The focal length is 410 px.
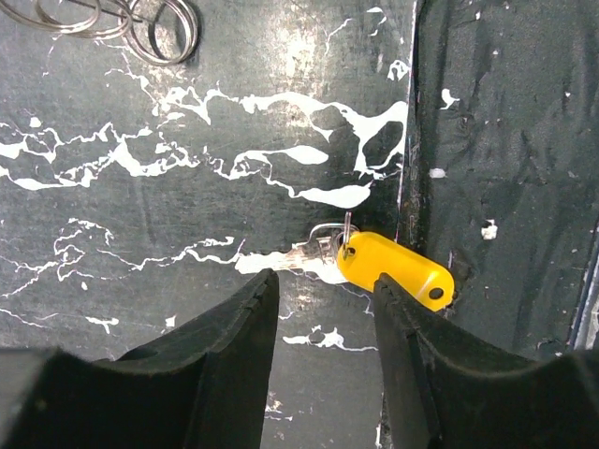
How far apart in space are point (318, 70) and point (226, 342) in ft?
0.32

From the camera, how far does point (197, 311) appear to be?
182 millimetres

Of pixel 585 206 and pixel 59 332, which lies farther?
pixel 59 332

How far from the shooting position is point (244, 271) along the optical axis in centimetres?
17.0

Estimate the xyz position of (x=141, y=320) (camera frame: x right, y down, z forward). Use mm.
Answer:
(-72, 44, 190)

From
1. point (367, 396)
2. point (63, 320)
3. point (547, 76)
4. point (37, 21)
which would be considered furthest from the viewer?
point (63, 320)

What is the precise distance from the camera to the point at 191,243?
171 mm

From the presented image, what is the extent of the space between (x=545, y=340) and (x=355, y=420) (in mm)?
91

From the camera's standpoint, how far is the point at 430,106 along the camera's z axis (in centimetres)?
13.6

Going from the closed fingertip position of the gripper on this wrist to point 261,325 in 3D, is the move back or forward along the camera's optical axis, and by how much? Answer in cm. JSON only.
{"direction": "back", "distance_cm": 4.1}

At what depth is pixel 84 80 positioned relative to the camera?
15.8 cm

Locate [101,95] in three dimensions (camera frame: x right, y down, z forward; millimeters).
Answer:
(-74, -49, 158)

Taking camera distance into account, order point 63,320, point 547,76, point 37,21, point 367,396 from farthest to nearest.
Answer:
point 63,320 → point 367,396 → point 37,21 → point 547,76

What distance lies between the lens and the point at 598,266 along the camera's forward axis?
13.9 centimetres

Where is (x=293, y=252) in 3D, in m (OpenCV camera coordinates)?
(-0.002, 0.011, 0.163)

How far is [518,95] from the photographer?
5.09 inches

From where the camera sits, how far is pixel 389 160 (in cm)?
14.3

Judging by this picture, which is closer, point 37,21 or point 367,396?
point 37,21

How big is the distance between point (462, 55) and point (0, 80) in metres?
0.17

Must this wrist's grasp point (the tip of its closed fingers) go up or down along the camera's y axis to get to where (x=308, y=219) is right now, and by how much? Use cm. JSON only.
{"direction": "up", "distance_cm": 2.1}

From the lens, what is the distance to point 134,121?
0.16 metres

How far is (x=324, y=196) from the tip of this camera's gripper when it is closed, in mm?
30

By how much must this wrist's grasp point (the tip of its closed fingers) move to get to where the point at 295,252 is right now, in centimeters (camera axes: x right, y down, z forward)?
(-1.1, -0.8, 1.3)

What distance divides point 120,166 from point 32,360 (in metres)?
0.14

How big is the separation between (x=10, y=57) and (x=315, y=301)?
150 millimetres

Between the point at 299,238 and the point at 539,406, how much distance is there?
0.13 m

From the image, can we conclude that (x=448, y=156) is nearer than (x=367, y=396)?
Yes
